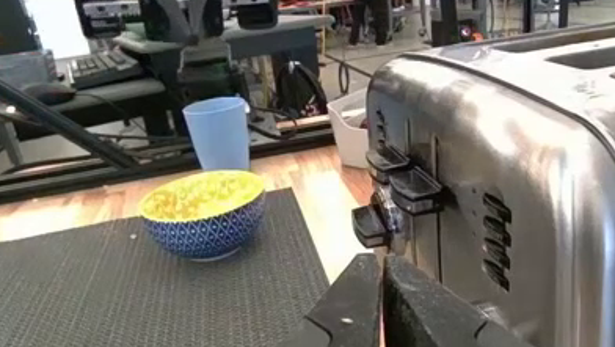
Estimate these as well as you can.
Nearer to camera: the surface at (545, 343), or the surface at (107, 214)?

the surface at (545, 343)

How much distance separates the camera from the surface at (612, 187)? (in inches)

6.4 in

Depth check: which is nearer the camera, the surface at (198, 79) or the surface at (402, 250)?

the surface at (402, 250)

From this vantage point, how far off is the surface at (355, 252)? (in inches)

18.3 in

